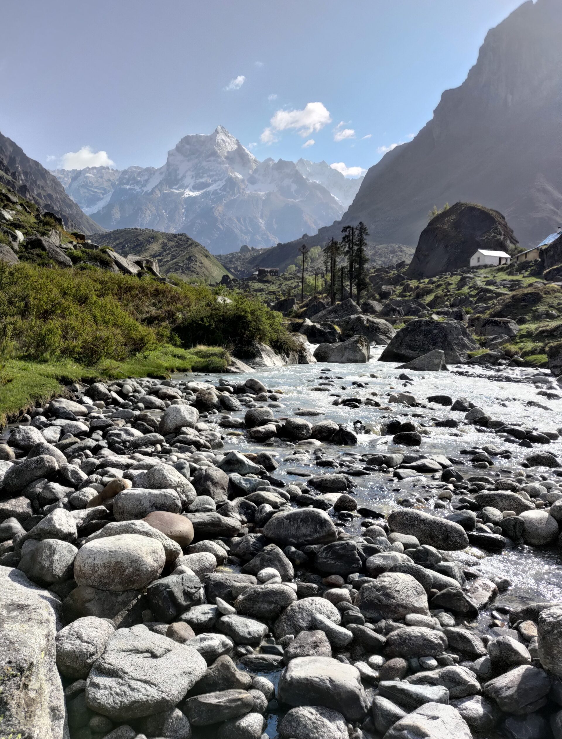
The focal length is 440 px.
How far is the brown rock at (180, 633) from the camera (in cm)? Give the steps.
Edge pixels: (165, 633), (195, 633)
Actual size ~ 30.0 cm
Apparent size = 195 - 165 = 30 px
Distance = focal length * actual size / apparent size = 440 * 30.0 / 30 = 440.0 cm
